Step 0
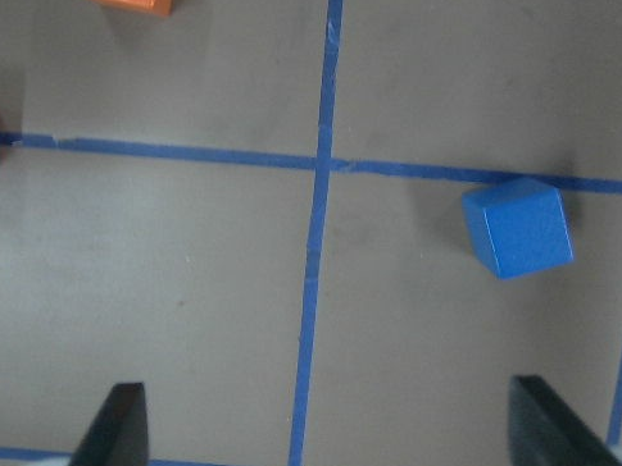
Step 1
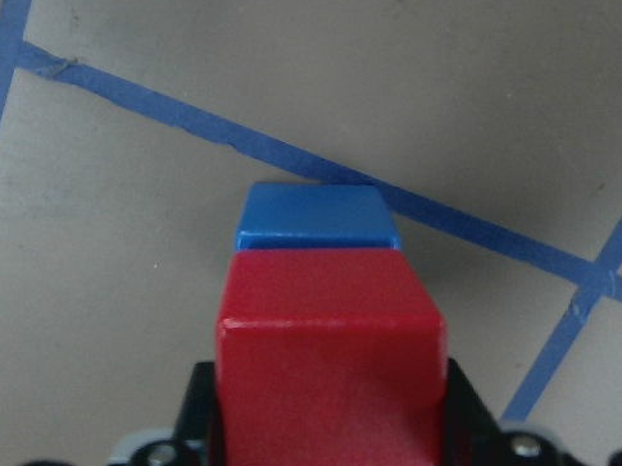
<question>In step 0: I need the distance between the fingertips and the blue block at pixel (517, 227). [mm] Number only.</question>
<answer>251</answer>
